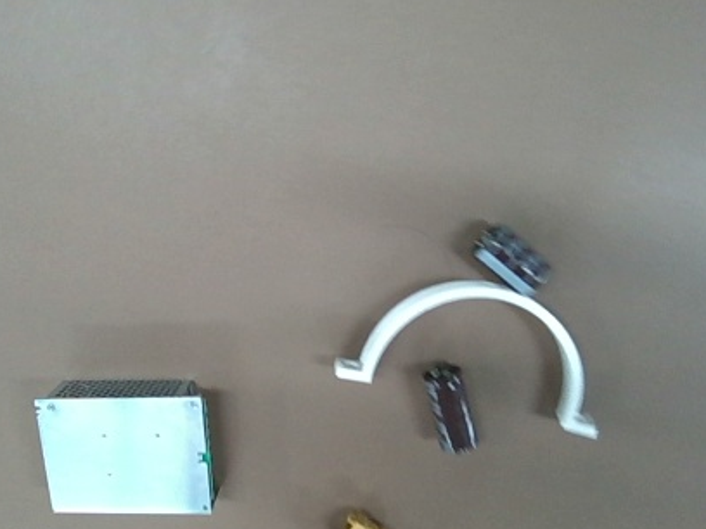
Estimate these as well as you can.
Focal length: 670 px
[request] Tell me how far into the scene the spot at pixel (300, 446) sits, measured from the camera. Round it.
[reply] ~0.53 meters.
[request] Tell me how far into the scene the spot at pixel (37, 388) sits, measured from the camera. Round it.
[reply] ~0.52 meters.
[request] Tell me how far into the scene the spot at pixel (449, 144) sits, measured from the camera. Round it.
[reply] ~0.49 meters.
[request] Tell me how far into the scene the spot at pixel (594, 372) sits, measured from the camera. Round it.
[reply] ~0.52 meters.
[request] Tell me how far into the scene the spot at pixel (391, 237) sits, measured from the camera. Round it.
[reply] ~0.50 meters.
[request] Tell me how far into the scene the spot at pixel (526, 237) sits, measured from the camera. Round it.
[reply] ~0.50 meters.
